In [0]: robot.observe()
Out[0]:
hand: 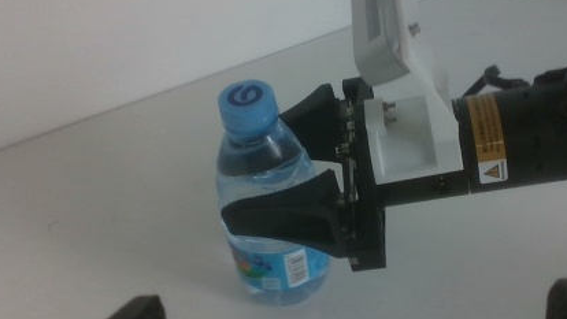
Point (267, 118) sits 33.6 centimetres from the camera.
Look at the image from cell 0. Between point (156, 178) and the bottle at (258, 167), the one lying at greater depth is point (156, 178).
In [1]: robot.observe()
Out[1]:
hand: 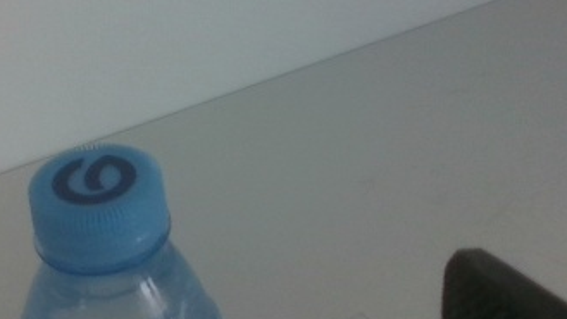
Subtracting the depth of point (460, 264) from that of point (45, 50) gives 32.8 centimetres.
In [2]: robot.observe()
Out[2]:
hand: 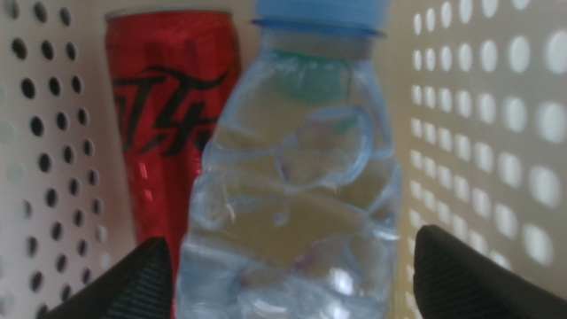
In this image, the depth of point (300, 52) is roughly 21.8 centimetres.
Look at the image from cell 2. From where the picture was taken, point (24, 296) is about 17.5 centimetres away.
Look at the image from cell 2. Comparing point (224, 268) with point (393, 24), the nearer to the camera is point (224, 268).
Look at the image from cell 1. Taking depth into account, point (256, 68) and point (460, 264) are 44.4 centimetres apart.
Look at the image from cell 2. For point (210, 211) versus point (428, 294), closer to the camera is point (428, 294).
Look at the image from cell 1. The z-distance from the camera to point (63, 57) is 45.2 centimetres.
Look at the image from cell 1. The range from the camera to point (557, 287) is 39.0 centimetres.
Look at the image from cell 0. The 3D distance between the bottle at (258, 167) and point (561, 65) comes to 39.1 centimetres.
